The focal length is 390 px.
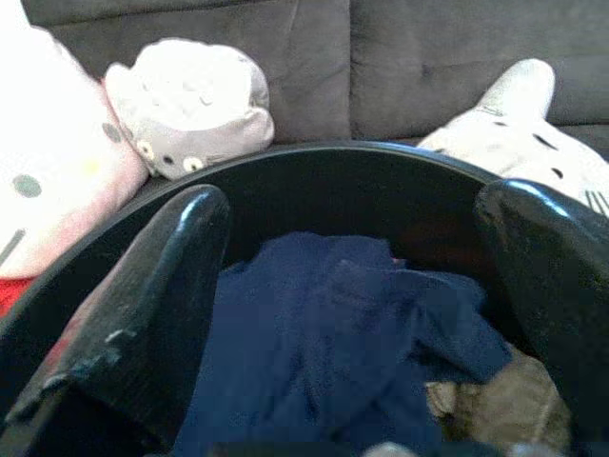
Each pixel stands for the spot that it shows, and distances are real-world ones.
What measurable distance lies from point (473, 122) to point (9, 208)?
2.336ft

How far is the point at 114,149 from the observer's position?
28.25 inches

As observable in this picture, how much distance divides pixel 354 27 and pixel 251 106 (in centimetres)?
29.4

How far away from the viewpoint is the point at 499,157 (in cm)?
50.1

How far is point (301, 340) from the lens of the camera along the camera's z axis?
200mm

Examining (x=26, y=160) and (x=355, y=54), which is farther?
(x=355, y=54)

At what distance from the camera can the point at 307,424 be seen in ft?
0.559

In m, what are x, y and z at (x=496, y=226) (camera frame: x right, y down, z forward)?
(0.047, 0.001, 0.095)

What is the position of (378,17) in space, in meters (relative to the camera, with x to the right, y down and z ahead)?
(0.145, -0.409, 0.762)

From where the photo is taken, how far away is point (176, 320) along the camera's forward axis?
0.068m

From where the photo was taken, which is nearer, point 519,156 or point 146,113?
point 519,156

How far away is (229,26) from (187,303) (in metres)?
0.882

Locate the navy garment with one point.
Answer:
[333, 333]

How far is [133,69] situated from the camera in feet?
2.320

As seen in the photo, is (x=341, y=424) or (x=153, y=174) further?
(x=153, y=174)

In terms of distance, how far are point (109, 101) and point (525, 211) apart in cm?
81.7

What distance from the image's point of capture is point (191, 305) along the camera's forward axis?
0.073 m

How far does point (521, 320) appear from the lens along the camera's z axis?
0.088m
